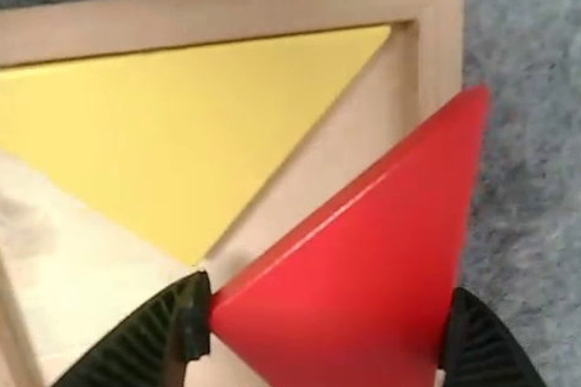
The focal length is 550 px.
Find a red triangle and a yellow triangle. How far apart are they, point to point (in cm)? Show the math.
Red triangle: at (336, 314), depth ≈ 11.0 cm
Yellow triangle: at (165, 140), depth ≈ 11.8 cm
Difference across the image ≈ 5.1 cm
Depth difference = 11.8 - 11.0 = 0.8 cm
Straight-line distance = √(difference across the image² + depth difference²) = √(5.1² + 0.8²) = 5.2 cm
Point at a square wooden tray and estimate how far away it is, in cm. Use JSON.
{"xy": [34, 274], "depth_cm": 13.3}
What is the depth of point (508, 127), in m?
0.136
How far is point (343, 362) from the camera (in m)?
0.114
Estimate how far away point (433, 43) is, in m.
0.119
